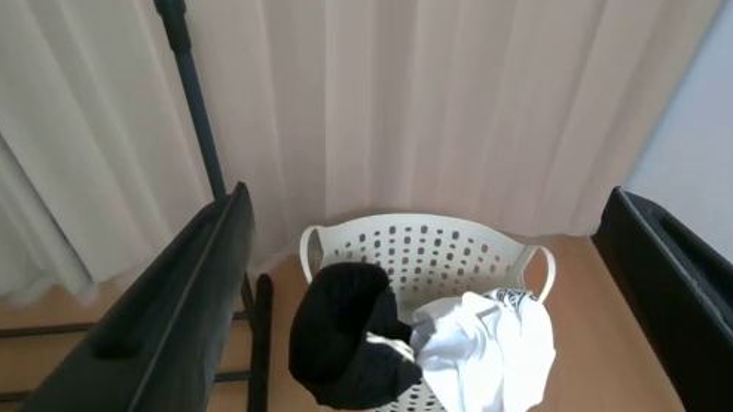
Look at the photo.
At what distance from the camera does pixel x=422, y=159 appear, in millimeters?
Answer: 1160
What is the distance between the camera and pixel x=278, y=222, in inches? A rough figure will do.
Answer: 50
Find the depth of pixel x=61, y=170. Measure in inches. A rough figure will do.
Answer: 41
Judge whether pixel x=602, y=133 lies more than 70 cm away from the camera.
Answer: Yes.
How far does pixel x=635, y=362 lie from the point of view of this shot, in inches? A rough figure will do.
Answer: 46
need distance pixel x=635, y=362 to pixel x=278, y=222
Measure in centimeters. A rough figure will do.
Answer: 98
